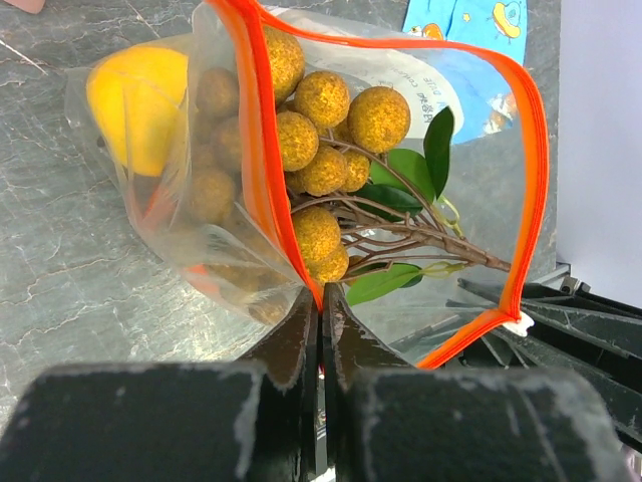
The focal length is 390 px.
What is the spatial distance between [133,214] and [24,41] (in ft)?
0.41

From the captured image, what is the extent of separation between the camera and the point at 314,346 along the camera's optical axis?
3.56 inches

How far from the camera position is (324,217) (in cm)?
16.7

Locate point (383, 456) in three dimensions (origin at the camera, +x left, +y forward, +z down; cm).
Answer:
(-0.4, 3.0, 1.6)

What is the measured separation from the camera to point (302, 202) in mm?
167

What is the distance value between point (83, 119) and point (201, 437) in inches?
11.94

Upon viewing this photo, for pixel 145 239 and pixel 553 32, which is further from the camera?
pixel 553 32

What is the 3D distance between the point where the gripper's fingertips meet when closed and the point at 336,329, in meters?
0.05

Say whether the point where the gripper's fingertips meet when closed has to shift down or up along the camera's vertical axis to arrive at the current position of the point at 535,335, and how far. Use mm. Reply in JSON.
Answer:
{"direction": "down", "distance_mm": 34}

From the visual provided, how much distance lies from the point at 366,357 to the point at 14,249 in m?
0.28

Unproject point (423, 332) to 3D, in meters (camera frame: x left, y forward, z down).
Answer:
(-0.124, 0.503, 0.119)

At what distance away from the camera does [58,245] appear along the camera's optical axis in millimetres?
268

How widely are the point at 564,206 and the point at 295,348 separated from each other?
2.454ft

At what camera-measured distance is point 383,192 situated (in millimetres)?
181

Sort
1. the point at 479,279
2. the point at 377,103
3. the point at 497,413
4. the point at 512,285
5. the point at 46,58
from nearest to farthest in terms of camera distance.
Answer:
the point at 497,413, the point at 377,103, the point at 512,285, the point at 479,279, the point at 46,58

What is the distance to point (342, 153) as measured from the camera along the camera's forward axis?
0.533 feet

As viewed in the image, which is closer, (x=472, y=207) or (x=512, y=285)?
(x=512, y=285)

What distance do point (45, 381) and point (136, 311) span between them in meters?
0.30

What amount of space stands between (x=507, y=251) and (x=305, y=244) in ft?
1.69

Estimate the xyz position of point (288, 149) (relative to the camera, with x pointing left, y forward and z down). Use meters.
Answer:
(0.014, 0.142, -0.033)

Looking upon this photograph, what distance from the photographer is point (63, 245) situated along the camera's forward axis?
0.27 metres

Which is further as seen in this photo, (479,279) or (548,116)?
(548,116)

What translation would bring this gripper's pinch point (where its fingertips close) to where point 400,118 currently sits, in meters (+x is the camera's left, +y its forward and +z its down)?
(-0.032, 0.011, -0.069)

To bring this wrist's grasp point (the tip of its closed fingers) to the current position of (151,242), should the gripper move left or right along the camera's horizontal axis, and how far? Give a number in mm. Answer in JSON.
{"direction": "left", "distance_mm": 129}

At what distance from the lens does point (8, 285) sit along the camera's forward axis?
0.25 meters

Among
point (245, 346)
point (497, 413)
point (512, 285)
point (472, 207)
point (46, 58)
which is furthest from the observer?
point (472, 207)

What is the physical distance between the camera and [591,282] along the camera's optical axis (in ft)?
2.27
